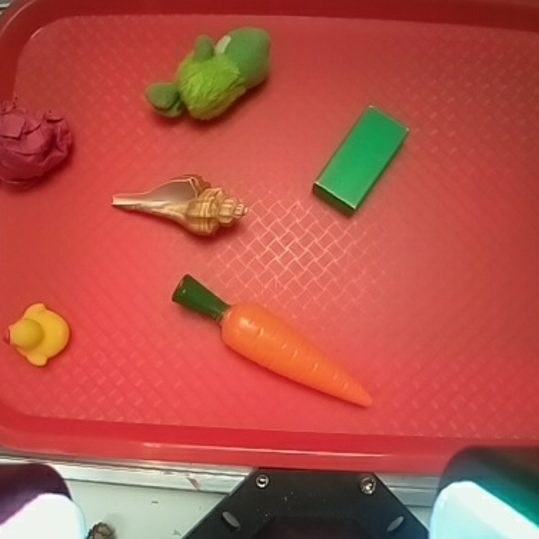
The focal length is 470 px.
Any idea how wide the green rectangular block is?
I'd put it at 0.031 meters.
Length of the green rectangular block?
My estimate is 0.065 meters.
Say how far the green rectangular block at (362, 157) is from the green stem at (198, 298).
Just about 0.129 meters.
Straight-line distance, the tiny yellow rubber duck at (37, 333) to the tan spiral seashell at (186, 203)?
I'd say 0.114 meters.
